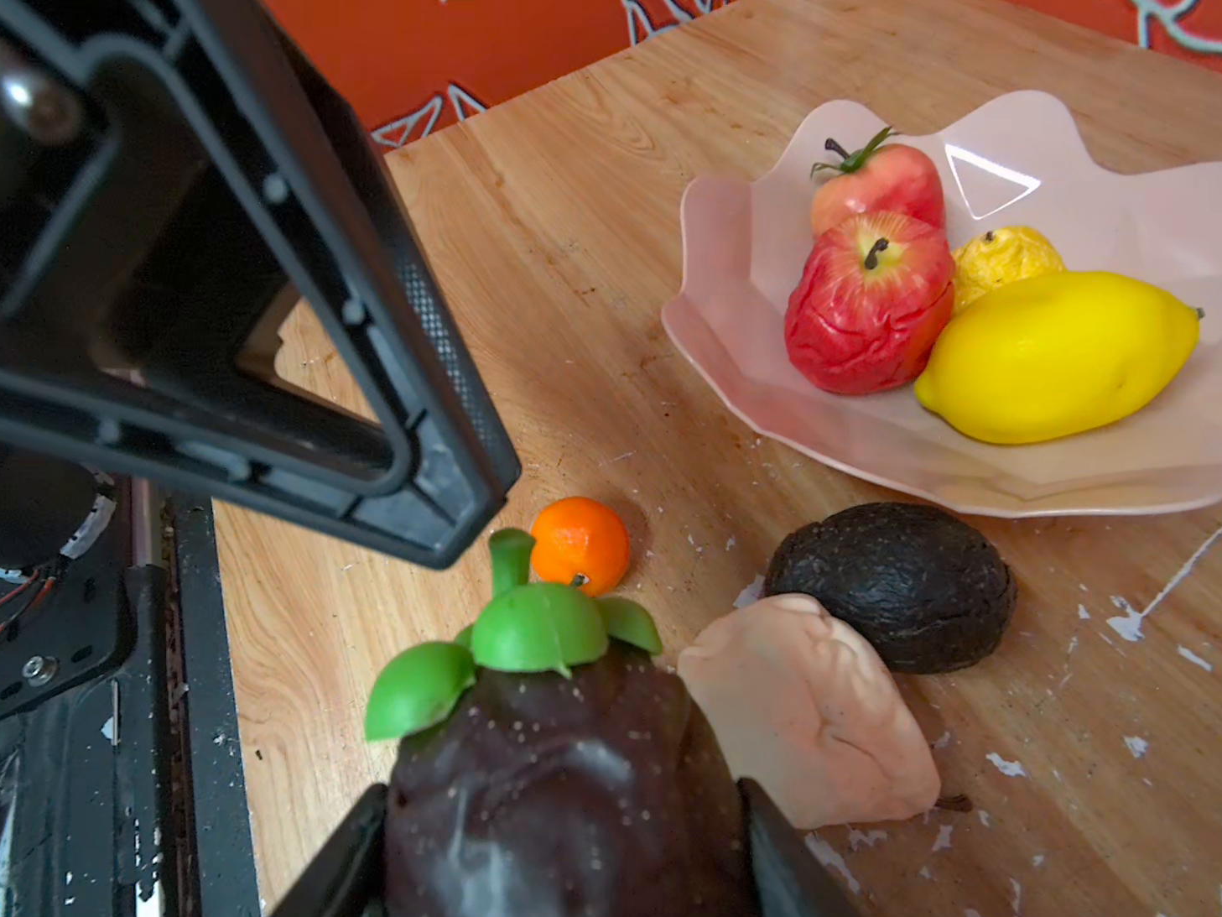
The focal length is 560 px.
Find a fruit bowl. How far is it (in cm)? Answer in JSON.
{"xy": [1177, 228], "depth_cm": 25.8}
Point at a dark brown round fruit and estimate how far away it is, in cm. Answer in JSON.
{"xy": [897, 568], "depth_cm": 19.2}
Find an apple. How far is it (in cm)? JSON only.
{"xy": [870, 302], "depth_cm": 24.0}
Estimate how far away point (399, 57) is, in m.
0.518
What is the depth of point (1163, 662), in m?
0.213
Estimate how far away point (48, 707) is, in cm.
27.8
